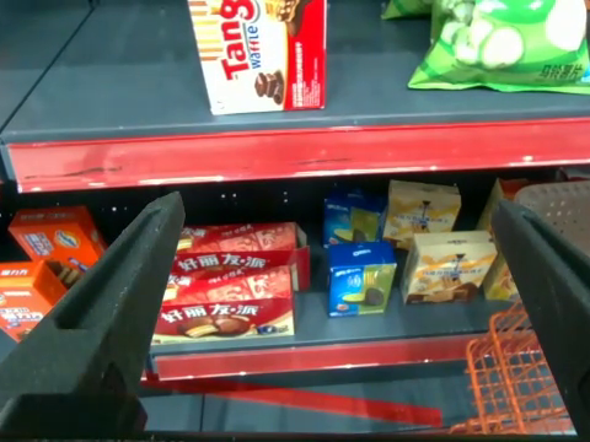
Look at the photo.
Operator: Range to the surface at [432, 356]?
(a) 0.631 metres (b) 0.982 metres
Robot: a
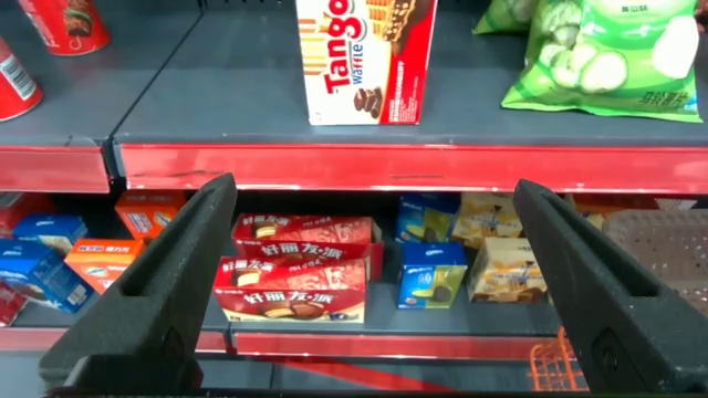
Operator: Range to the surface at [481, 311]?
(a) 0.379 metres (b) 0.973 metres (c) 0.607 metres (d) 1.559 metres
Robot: c
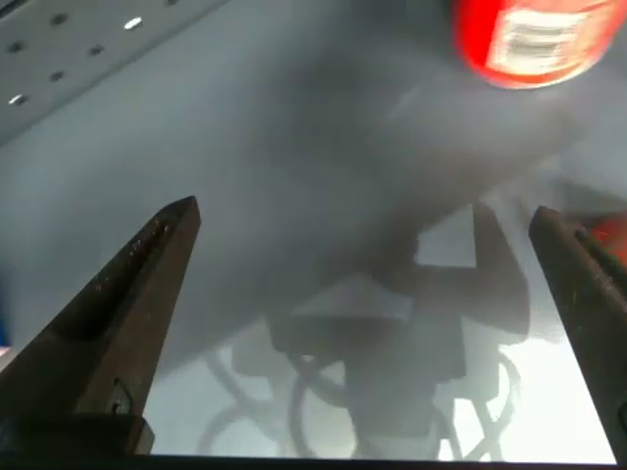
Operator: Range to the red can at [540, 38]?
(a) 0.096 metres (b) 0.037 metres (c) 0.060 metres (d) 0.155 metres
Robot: d
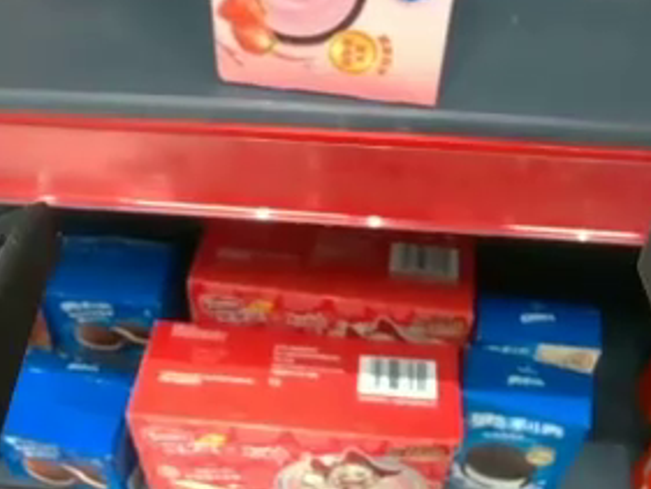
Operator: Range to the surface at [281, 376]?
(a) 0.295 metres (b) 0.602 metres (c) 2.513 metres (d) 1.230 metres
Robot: b
